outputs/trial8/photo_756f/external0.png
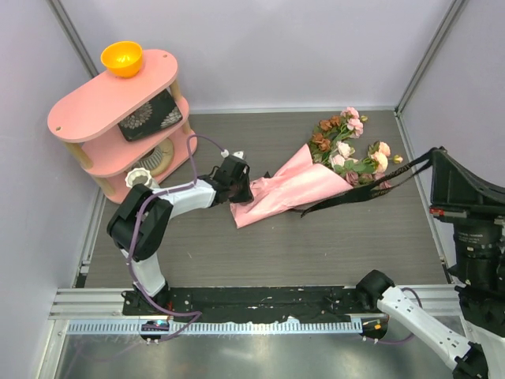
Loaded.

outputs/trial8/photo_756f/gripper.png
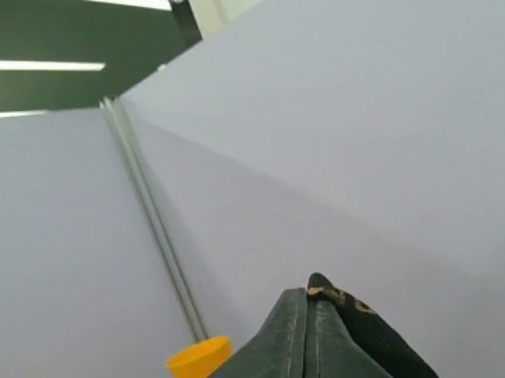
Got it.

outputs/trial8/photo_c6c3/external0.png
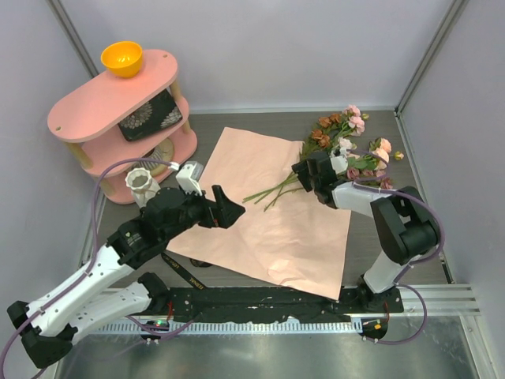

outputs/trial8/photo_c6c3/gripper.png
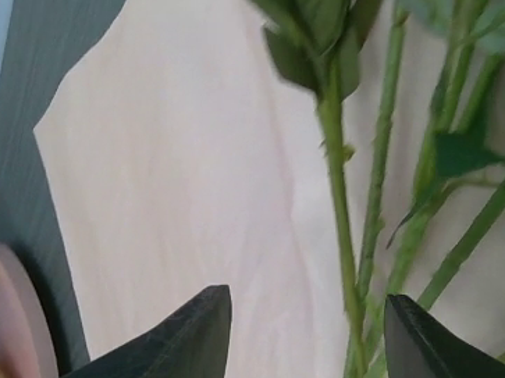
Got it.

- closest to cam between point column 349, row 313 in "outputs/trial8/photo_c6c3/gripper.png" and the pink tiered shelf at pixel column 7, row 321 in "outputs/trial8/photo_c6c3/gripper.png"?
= point column 349, row 313 in "outputs/trial8/photo_c6c3/gripper.png"
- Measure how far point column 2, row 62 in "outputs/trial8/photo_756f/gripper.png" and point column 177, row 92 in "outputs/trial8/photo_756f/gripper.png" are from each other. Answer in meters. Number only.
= 2.702
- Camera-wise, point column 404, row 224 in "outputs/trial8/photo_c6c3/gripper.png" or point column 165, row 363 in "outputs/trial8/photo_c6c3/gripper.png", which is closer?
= point column 165, row 363 in "outputs/trial8/photo_c6c3/gripper.png"
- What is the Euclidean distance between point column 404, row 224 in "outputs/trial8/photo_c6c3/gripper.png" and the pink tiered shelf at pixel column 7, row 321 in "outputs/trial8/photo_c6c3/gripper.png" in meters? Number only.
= 0.445
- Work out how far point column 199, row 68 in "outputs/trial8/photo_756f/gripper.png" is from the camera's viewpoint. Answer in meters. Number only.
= 1.069
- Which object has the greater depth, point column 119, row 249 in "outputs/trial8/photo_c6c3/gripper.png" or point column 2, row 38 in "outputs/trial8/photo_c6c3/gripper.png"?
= point column 2, row 38 in "outputs/trial8/photo_c6c3/gripper.png"
